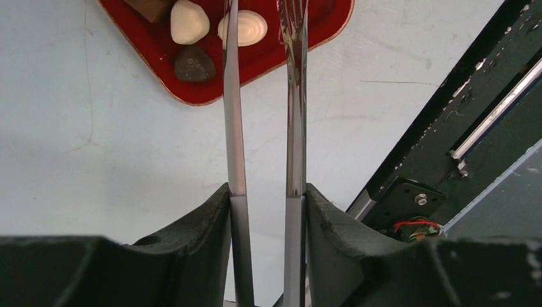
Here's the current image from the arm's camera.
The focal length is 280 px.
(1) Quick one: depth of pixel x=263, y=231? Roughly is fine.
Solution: 37 cm
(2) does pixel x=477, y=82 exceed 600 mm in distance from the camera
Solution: nope
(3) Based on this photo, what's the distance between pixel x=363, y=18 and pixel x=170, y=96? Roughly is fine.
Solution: 18 cm
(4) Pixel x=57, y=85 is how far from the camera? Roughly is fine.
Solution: 25 cm
